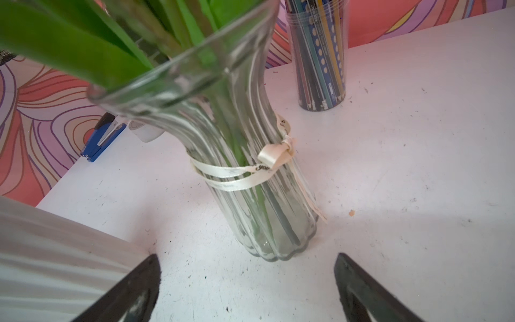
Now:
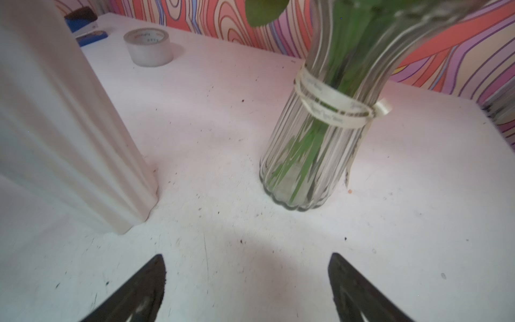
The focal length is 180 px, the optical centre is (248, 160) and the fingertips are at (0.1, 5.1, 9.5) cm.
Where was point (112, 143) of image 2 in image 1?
[67, 260]
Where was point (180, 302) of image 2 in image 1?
out of view
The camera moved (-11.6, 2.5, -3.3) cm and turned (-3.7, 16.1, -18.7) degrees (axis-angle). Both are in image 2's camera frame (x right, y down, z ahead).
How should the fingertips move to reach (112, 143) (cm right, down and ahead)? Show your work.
In image 1: (67, 260)
Lens distortion: small
With the camera's turn undone = (67, 260) rotated by (3.7, -16.1, 18.7) degrees = (-109, 189)
Shift in x = -109 - 112 = -221 px
Pixels from centre = -109 - 248 = -357 px
Depth = (focal length * move right - pixels from centre * move ahead) / shift = (180 * (-11.6) - (-357) * (-3.3)) / (-221) = (-2088 - 1178.1) / (-221) = -3266.1 / (-221) = 14.8 cm
Right of the camera = (x - centre x) * depth / focal length = (112 - 248) * 14.8 / 180 = -11.2 cm
Down from the camera = (y - centre y) * depth / focal length = (143 - 160) * 14.8 / 180 = -1.4 cm
From the fingertips = (right, down, depth) - fingertips = (-11.2, -1.4, 14.8) - (0.1, 5.1, 9.5) = (-11.3, -6.5, 5.3) cm
Between the fingers? no
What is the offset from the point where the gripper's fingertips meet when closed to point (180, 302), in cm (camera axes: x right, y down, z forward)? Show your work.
In image 1: out of view, so can't triangulate
Estimated depth ~ 17.9 cm
Right of the camera ~ -6.7 cm
Down from the camera ~ 13.2 cm
From the fingertips = (right, down, depth) - fingertips = (-6.7, 13.2, 17.9) - (0.1, 5.1, 9.5) = (-6.8, 8.1, 8.4) cm
Between the fingers? no
